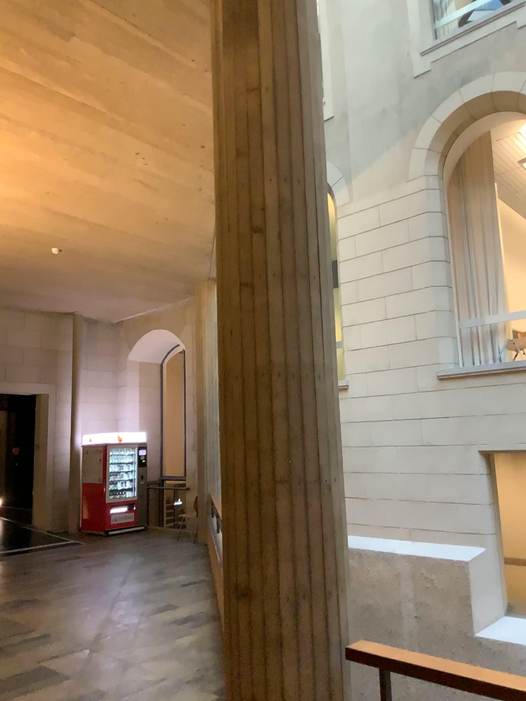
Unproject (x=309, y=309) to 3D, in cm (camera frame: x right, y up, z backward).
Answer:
(20, 14, -247)

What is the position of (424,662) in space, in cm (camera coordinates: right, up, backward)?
(56, -110, -200)

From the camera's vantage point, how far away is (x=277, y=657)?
2.21 metres

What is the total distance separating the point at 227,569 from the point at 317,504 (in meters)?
0.47

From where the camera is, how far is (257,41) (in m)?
2.66

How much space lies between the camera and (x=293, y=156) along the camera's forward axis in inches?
102

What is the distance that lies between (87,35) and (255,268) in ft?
9.71

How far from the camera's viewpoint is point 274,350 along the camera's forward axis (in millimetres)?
2400

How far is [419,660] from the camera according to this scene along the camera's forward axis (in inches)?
79.6

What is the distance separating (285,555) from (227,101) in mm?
2000

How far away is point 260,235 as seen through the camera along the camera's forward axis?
251 cm

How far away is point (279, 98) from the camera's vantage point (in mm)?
2625

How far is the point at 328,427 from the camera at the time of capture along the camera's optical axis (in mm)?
2426

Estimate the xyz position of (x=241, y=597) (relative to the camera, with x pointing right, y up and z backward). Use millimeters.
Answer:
(-83, -1017, -2332)

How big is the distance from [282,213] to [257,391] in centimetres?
78

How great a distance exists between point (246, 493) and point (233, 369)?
1.67 ft

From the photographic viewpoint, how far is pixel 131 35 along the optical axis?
4406mm
